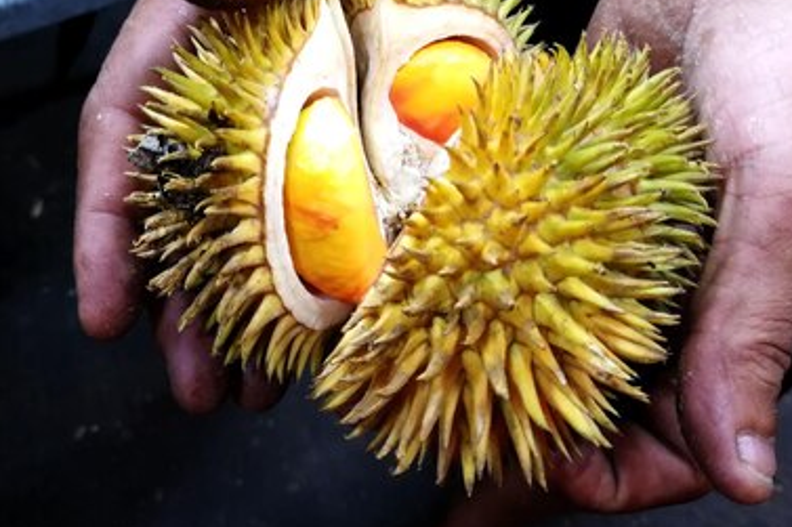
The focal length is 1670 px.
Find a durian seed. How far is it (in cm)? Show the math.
Position in the image: (330, 204)
Edges: (318, 97), (345, 301)
Apparent size = √((345 - 318)² + (301 - 97)²) = 206 px
Actual size ≈ 5.5 cm
Distance = focal length · actual size / apparent size = 1670 · 5.5 / 206 = 44.6 cm
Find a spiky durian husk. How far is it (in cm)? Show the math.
Position in the image: (530, 267)
Edges: (404, 469), (656, 74)
Apparent size = √((656 - 404)² + (469 - 74)²) = 469 px
Actual size ≈ 11.9 cm
Distance = focal length · actual size / apparent size = 1670 · 11.9 / 469 = 42.4 cm
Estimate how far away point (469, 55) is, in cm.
47.3
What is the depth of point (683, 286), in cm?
44.2
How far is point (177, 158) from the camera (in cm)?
44.9
